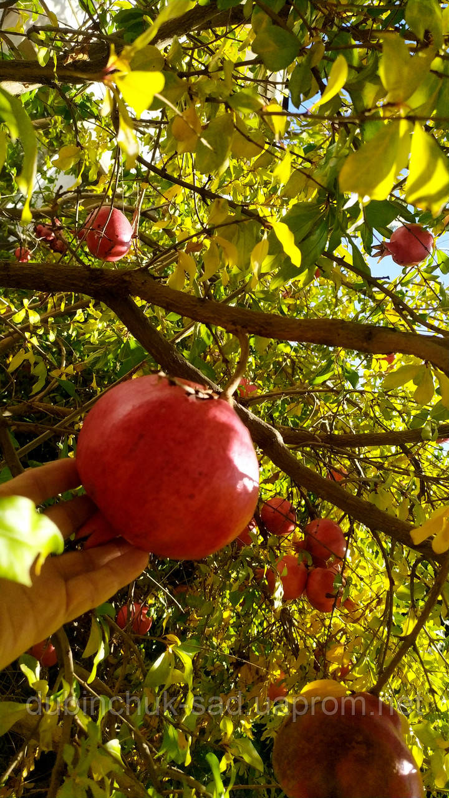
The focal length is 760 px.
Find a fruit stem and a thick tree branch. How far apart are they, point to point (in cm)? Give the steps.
Fruit stem: pixel (238, 368), depth ≈ 42.3 cm
Thick tree branch: pixel (264, 432), depth ≈ 59.9 cm
Difference in the image plane ≈ 5.0 cm
Depth difference = 59.9 − 42.3 = 17.6 cm
Total distance = √(difference in the image plane² + depth difference²) = √(5.0² + 17.6²) = 18.3 cm
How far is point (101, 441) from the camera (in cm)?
41.0
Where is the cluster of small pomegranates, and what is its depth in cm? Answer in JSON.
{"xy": [307, 555], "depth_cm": 83.7}
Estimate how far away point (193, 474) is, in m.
0.395
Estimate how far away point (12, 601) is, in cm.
44.4
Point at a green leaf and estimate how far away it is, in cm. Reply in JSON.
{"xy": [377, 162], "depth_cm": 33.7}
